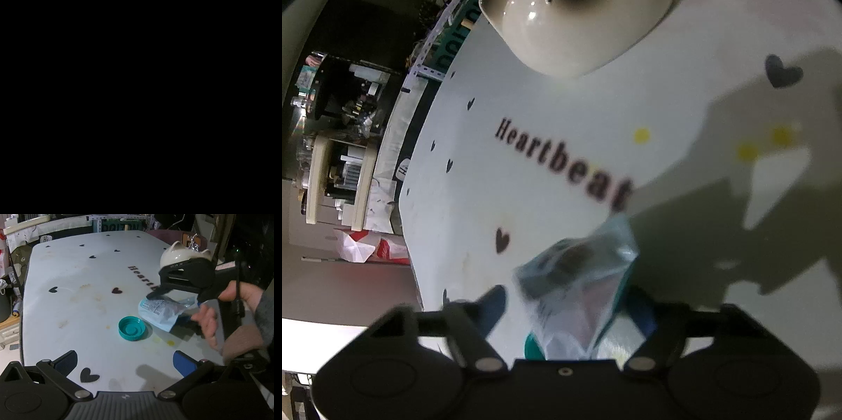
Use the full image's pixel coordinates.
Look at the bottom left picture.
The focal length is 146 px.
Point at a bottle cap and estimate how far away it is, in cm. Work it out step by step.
Position in the image: (132, 328)
Edge pixels: (118, 328), (145, 328)
Size in the image = 145 − 118 = 27 px
Real size ≈ 4.9 cm
Distance from the camera = focal length × real size ÷ size in the image = 146 × 4.9 ÷ 27 = 26.5 cm
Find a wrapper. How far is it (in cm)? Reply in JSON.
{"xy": [161, 310], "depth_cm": 24.4}
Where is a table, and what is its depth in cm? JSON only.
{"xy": [87, 284], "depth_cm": 37.0}
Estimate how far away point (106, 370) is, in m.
0.220
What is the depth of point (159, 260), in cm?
52.6
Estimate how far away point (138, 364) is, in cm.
23.2
